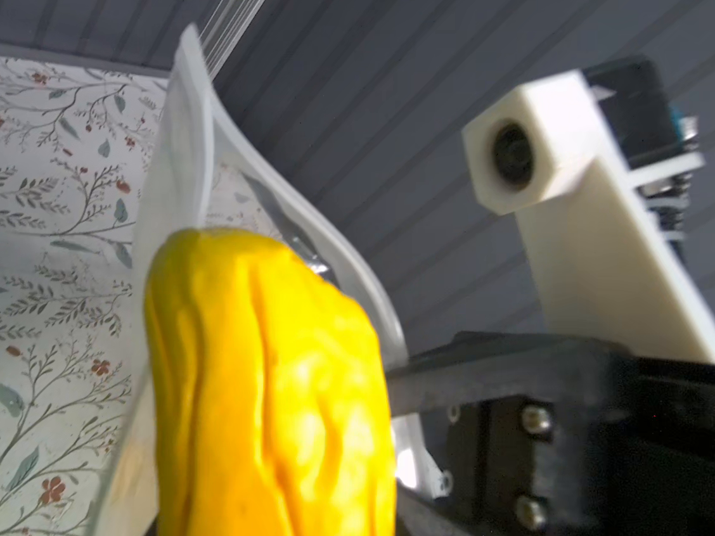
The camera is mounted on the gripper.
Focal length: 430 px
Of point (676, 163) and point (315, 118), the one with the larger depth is point (315, 118).
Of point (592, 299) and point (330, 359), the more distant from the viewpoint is point (592, 299).
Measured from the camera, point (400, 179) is 23.9 in away.
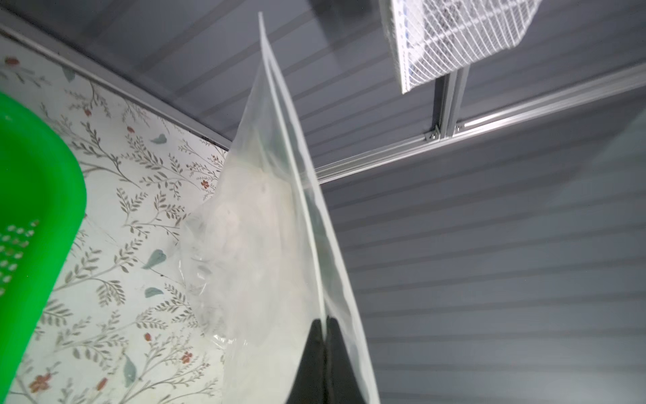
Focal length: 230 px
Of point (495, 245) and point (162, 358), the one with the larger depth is point (495, 245).
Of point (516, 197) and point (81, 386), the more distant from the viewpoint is point (516, 197).
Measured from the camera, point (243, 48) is 12.6 in away.
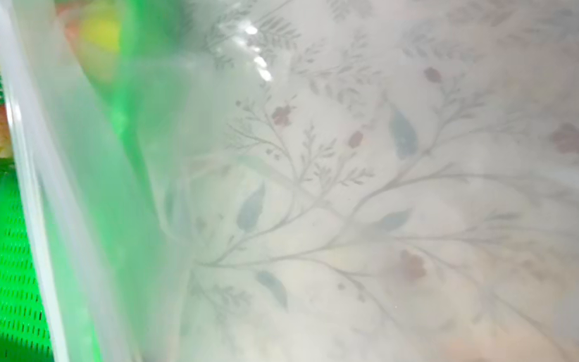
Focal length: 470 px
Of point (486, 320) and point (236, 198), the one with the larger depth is point (236, 198).
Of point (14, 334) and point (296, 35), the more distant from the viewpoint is point (14, 334).
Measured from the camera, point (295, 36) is 12.1 in away.
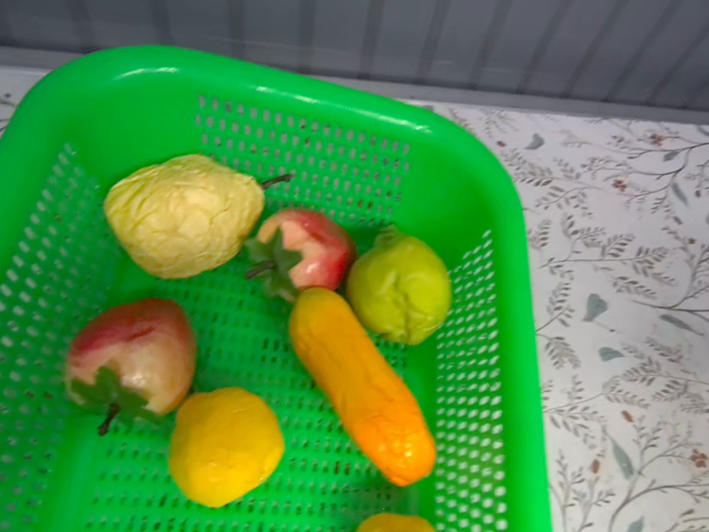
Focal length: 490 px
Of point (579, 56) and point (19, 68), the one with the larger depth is point (579, 56).
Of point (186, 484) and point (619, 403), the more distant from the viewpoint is point (619, 403).
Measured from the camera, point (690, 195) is 18.5 in away.
